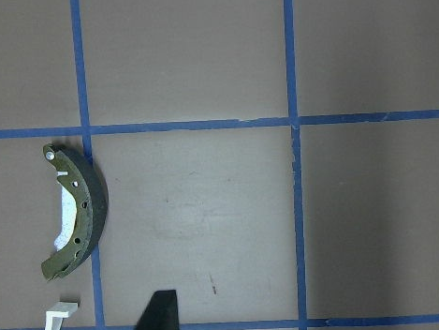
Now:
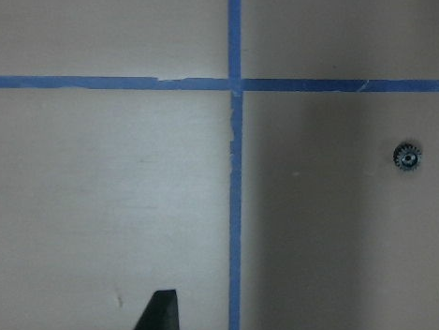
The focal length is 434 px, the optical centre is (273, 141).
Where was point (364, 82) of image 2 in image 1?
[386, 114]
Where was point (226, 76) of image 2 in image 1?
[287, 115]
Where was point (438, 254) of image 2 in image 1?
out of view
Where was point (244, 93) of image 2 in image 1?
[300, 126]
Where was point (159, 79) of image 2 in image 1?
[240, 120]
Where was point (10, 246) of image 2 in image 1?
[132, 250]
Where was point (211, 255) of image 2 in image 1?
[281, 249]
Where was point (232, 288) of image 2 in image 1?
[298, 274]
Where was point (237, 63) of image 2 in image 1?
[295, 106]
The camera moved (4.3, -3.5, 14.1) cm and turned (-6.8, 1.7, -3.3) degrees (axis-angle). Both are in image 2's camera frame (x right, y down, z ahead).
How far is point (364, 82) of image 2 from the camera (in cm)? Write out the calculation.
In image 1: (386, 114)
Lens distortion: small
Corrected for the turn = (386, 114) rotated by (6.8, -1.7, 3.3) degrees = (377, 68)
Shift in y = 68 - 82 = -14 px
Pixels from centre = 68 - 141 = -73 px
Depth = (focal length · move down - pixels from centre · move ahead) / shift = (434 · (-3.5) - (-73) · 14.1) / (-14) = (-1519 - (-1029.3)) / (-14) = -489.7 / (-14) = 35.0 cm
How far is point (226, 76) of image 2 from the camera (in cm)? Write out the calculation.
In image 1: (287, 115)
Lens distortion: small
Corrected for the turn = (287, 115) rotated by (6.8, -1.7, 3.3) degrees = (277, 63)
Shift in x = 277 - 226 = 51 px
Pixels from centre = 277 - 273 = 4 px
Depth = (focal length · move right - pixels from centre · move ahead) / shift = (434 · 4.3 - 4 · 14.1) / 51 = (1866.2 - 56.4) / 51 = 1809.8 / 51 = 35.5 cm
